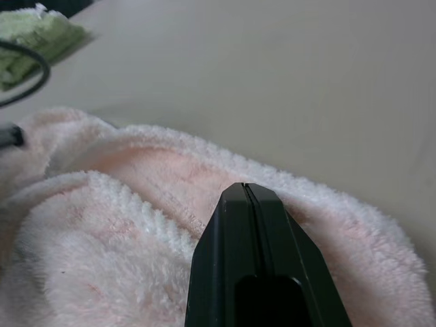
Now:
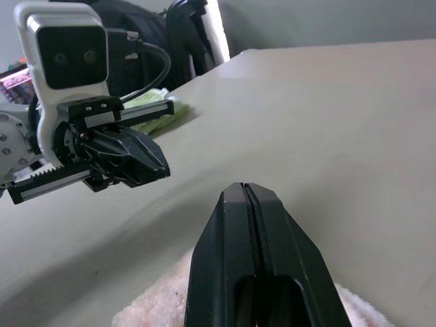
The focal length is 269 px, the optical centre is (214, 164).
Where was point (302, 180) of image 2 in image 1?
[225, 69]
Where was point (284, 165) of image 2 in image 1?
[201, 60]
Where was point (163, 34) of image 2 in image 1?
out of view
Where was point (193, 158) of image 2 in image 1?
[85, 82]
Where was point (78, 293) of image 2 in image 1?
out of view
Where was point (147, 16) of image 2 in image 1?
out of view
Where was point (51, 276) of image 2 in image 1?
out of view
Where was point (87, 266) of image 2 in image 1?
out of view
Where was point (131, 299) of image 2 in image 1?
out of view
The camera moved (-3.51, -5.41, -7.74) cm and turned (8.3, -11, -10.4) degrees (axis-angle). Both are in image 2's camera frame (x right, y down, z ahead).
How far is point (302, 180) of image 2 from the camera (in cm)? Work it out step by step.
Match in image 1: (225, 69)
Lens distortion: small
Corrected for the turn = (225, 69) rotated by (-8.3, 11, 10.4) degrees = (290, 117)
Disparity in y = 117 − 180 = -63 px
Pixels from centre = 117 − 164 = -47 px
Depth = (focal length × move down − pixels from centre × move ahead) ÷ disparity = (269 × (-5.41) − (-47) × (-7.74)) ÷ (-63) = (-1455.29 − 363.78) ÷ (-63) = -1819.07 ÷ (-63) = 28.9 cm
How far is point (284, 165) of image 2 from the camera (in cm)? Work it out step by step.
Match in image 1: (201, 60)
Lens distortion: small
Corrected for the turn = (201, 60) rotated by (-8.3, 11, 10.4) degrees = (267, 105)
Disparity in y = 105 − 165 = -60 px
Pixels from centre = 105 − 164 = -59 px
Depth = (focal length × move down − pixels from centre × move ahead) ÷ disparity = (269 × (-5.41) − (-59) × (-7.74)) ÷ (-60) = (-1455.29 − 456.66) ÷ (-60) = -1911.95 ÷ (-60) = 31.9 cm
